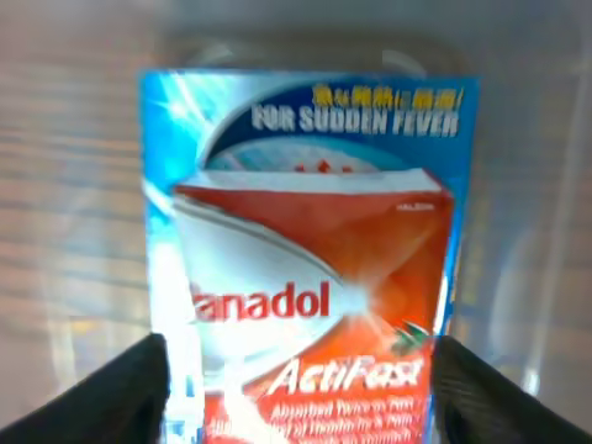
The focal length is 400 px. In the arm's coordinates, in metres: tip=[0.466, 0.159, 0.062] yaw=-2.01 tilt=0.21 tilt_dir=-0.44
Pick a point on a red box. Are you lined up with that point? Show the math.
Red box: at (316, 284)
Where the gripper would land: (299, 336)
Error right in the image ≈ 0.005 m
Error up in the image ≈ 0.016 m
Image right, in the arm's axes = (cos(yaw), sin(yaw)) = (cos(-2.01), sin(-2.01)) = (-0.425, -0.905)
Image up, in the arm's axes = (-sin(yaw), cos(yaw)) = (0.905, -0.425)
Move = error right × image right + error up × image up = 0.005 × (-0.425, -0.905) + 0.016 × (0.905, -0.425) = (0.012, -0.011) m
Target = tip + move = (0.466, 0.159) + (0.012, -0.011) = (0.478, 0.148) m
Distance to move = √(0.012² + (-0.011)²) = 0.016 m
Lined up (within 0.02 m)? 0.016 < 0.02, so yes
